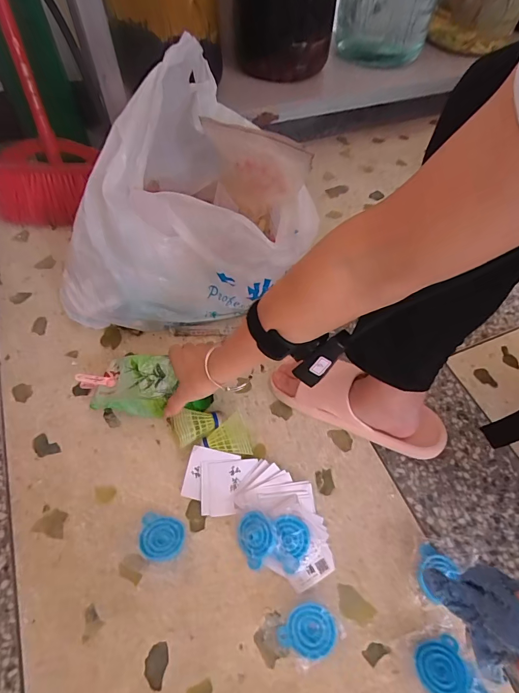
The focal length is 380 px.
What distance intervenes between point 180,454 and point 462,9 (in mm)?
1387

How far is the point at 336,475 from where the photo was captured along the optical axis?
0.545 metres

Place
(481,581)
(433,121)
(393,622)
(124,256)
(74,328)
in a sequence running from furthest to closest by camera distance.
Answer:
(433,121) → (74,328) → (124,256) → (393,622) → (481,581)

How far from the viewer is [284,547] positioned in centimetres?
46.9

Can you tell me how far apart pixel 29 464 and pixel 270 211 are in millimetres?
574

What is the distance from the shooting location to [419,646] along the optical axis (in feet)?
1.413

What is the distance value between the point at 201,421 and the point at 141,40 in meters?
0.684

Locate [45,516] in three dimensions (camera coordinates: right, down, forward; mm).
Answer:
(-283, 226, 503)

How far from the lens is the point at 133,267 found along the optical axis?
0.552m

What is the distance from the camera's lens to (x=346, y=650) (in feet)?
1.434

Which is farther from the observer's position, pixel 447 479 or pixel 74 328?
pixel 74 328

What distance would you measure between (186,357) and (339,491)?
0.930ft

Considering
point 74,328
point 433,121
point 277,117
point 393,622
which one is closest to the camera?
point 393,622

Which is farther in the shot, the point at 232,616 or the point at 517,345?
the point at 517,345

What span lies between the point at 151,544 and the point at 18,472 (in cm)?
22.7

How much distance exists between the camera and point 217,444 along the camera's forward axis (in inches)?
21.19

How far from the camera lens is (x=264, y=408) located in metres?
0.596

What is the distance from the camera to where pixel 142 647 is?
0.434 m

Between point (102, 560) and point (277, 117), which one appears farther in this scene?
point (277, 117)

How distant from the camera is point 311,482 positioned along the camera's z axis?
1.758 ft

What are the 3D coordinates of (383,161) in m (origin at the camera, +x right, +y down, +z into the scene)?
(0.341, -0.507, 1.046)

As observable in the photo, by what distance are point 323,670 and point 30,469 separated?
0.456 metres

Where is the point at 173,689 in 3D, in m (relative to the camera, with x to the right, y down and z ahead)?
(-0.095, 0.377, 0.413)
